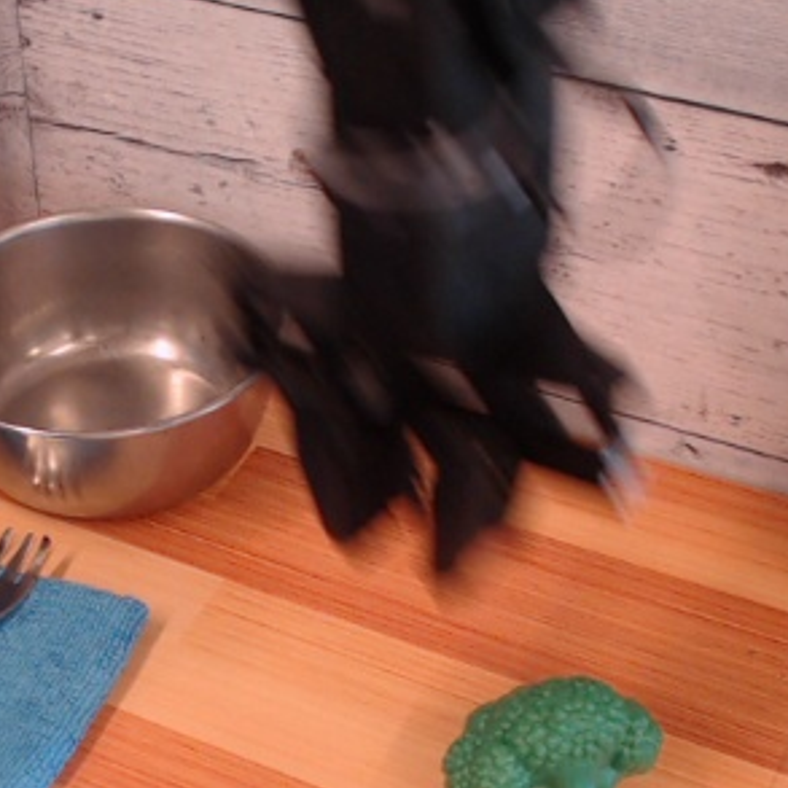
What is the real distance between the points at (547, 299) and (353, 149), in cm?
6.4
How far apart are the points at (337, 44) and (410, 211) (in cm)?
3.3
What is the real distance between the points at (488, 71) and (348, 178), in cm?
3.3
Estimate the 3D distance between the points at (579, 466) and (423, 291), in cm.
5.0
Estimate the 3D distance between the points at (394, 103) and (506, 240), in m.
0.045
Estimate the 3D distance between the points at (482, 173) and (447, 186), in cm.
0.8
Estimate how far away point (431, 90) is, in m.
0.302
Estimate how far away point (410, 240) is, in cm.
32.6
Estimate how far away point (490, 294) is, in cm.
34.3
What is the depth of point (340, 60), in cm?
30.8
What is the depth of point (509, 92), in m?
0.306
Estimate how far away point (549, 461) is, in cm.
34.9
